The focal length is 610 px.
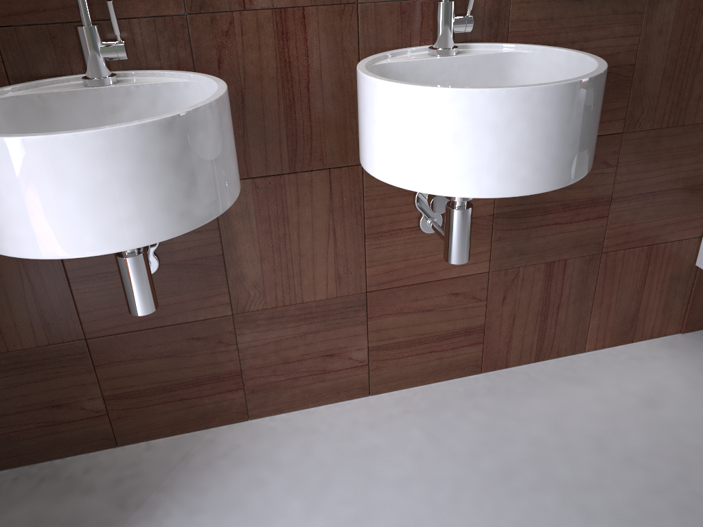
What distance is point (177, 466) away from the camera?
141 cm

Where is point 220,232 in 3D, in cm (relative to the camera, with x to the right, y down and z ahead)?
(-28, -6, 129)

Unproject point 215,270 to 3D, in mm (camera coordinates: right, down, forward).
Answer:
(-295, 16, 1319)

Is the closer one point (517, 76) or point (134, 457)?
point (517, 76)

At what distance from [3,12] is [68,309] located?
58 centimetres

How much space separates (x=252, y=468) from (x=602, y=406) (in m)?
0.87

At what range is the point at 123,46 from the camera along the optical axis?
102 centimetres

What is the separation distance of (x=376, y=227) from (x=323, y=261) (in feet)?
0.47

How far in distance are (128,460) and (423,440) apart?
2.29ft

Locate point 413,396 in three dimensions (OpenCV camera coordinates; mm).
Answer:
(162, 347, 1591)

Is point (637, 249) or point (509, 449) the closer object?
point (509, 449)

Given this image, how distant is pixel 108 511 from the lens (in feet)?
4.28

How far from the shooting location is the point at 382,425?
1.50 metres

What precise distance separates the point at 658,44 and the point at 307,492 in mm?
1249

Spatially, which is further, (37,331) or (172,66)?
(37,331)

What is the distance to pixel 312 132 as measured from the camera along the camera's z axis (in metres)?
1.24

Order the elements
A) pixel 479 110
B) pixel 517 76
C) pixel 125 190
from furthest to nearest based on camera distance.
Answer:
pixel 517 76, pixel 479 110, pixel 125 190

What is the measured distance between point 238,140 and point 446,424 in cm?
84

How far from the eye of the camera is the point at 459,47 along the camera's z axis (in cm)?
121

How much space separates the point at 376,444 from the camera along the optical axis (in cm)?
145

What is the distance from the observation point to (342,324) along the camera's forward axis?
4.82 ft

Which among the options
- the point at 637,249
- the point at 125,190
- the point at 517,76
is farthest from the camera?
the point at 637,249

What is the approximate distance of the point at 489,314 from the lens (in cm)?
157
